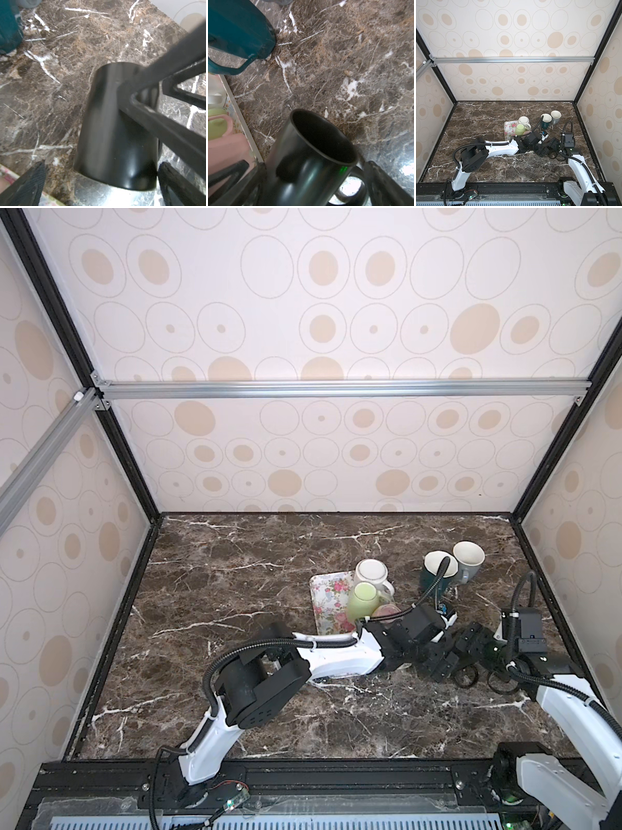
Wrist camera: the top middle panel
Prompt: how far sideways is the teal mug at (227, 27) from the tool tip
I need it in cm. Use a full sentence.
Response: Relative to the jaws, the side-to-side position of the teal mug at (227, 27) is 10.2 centimeters to the left.

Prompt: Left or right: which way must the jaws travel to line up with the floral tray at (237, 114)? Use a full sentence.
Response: In the photo, the floral tray at (237, 114) is found to the left of the gripper.

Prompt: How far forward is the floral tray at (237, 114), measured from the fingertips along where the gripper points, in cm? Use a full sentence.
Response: Depth-wise, along the approach, the floral tray at (237, 114) lies in front of the fingers by 12.6 centimeters.

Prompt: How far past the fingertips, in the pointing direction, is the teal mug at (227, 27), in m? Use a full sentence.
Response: Ignoring sideways offset, the teal mug at (227, 27) is ahead of the fingertips along the approach axis by 0.089 meters.

